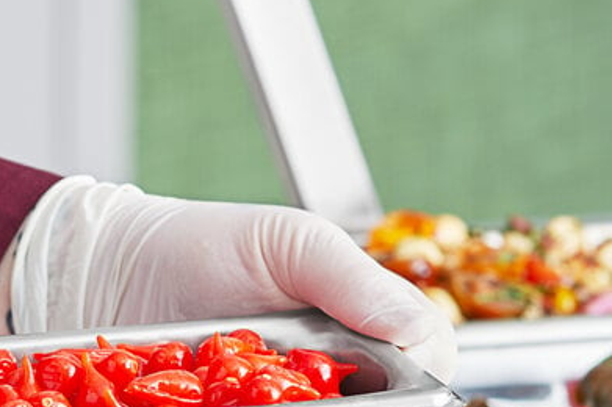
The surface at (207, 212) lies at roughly 34.6 inches from the camera.
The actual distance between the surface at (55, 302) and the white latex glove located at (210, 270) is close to 3.1 inches.
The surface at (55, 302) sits 36.5 inches from the camera.
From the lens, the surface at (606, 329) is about 42.0 inches away.
